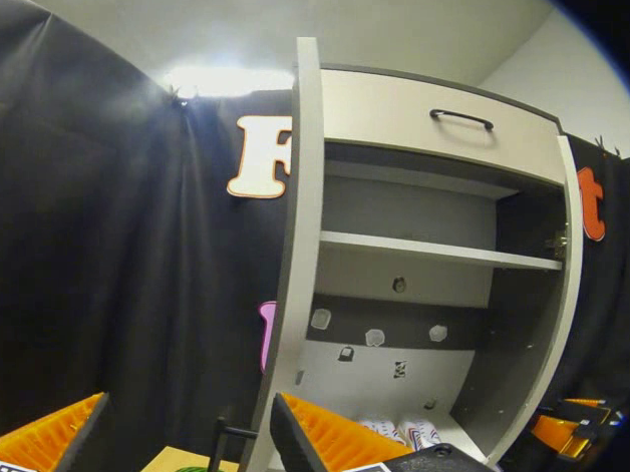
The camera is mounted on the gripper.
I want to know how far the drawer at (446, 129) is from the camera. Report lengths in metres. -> It's roughly 0.416 m from the lens.
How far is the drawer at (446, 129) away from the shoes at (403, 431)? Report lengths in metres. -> About 0.597 m apart.
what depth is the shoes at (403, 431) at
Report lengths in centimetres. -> It's roughly 52.2 cm from the lens.
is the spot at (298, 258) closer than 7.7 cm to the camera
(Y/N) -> N
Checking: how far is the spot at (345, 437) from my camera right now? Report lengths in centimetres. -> Approximately 9.9 cm.
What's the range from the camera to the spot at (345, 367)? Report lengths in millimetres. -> Maybe 655 mm.
